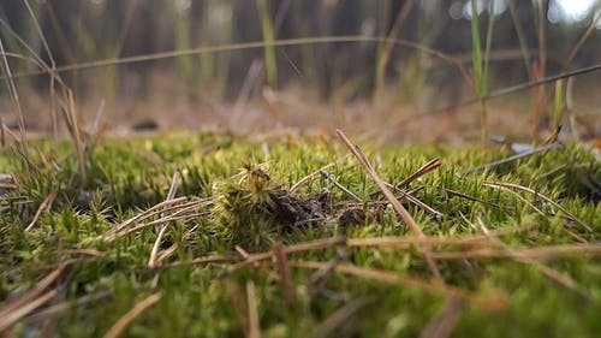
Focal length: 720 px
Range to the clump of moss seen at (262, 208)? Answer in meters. about 0.243 meters
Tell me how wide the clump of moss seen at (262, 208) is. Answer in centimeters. about 3.8 centimeters
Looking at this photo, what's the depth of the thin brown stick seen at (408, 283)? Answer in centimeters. about 19.4 centimeters
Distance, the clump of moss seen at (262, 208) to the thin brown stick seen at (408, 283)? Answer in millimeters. about 67 millimeters
